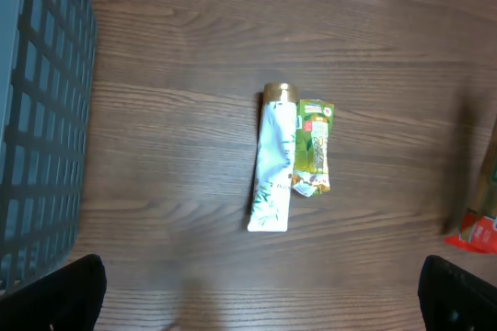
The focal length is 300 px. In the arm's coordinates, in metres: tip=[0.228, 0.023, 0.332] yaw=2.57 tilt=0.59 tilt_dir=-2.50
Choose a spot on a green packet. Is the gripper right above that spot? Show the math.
Green packet: pixel (316, 110)
Where the gripper would land: (201, 210)
Offset right in the image ~ 0.157 m
Offset up in the image ~ 0.144 m
Image right, in the arm's axes = (cos(yaw), sin(yaw)) = (cos(2.57), sin(2.57)) = (-0.841, 0.541)
Image up, in the arm's axes = (-sin(yaw), cos(yaw)) = (-0.541, -0.841)
Move = offset right * image right + offset up * image up = 0.157 * (-0.841, 0.541) + 0.144 * (-0.541, -0.841) = (-0.210, -0.036) m
New position = tip + move = (0.228, 0.023) + (-0.210, -0.036) = (0.018, -0.013) m
Length of the move = sqrt((-0.210)**2 + (-0.036)**2) = 0.213 m
Lined up (within 0.02 m)? 0.213 >= 0.02, so no
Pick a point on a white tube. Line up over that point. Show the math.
White tube: pixel (275, 162)
Where the gripper would land: (201, 210)
Offset right in the image ~ 0.098 m
Offset up in the image ~ 0.068 m
Image right, in the arm's axes = (cos(yaw), sin(yaw)) = (cos(2.57), sin(2.57)) = (-0.841, 0.541)
Image up, in the arm's axes = (-sin(yaw), cos(yaw)) = (-0.541, -0.841)
Move = offset right * image right + offset up * image up = 0.098 * (-0.841, 0.541) + 0.068 * (-0.541, -0.841) = (-0.119, -0.004) m
New position = tip + move = (0.228, 0.023) + (-0.119, -0.004) = (0.109, 0.019) m
Length of the move = sqrt((-0.119)**2 + (-0.004)**2) = 0.119 m
Lined up before moving (within 0.02 m)? 0.119 >= 0.02, so no
